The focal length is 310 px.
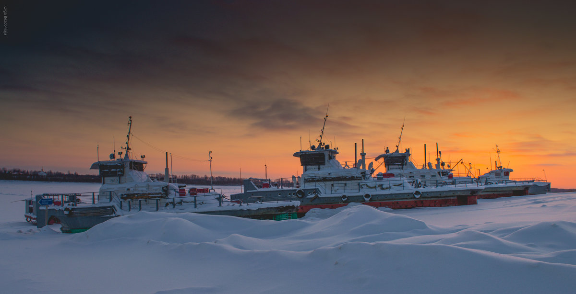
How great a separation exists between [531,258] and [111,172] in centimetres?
2101

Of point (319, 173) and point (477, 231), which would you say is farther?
point (319, 173)

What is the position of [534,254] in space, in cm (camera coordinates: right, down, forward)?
(406, 178, 514)

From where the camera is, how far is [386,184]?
85.8ft

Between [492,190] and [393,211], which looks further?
[492,190]

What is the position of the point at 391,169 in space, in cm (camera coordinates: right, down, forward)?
(1221, 268, 3656)

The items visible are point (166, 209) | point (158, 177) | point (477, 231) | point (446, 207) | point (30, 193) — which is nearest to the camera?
point (477, 231)

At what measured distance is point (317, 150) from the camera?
27.0 meters

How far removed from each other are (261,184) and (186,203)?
981cm

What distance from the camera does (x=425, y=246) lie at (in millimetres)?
4957

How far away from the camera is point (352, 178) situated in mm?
26391

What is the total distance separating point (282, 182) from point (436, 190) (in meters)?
13.3

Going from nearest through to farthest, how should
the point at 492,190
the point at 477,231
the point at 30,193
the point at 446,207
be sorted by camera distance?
the point at 477,231, the point at 446,207, the point at 492,190, the point at 30,193

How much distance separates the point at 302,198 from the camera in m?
24.6

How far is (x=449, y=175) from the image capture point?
39.1m

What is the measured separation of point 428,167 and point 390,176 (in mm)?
18556

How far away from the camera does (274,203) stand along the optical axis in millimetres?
18984

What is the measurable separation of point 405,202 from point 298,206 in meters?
10.7

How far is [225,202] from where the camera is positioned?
20.0 meters

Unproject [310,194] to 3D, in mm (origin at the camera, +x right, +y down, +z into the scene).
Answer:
(1776, 3800, 24750)

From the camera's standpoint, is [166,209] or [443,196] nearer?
[166,209]

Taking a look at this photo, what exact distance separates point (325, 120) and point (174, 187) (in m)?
15.5

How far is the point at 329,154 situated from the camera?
2714 cm
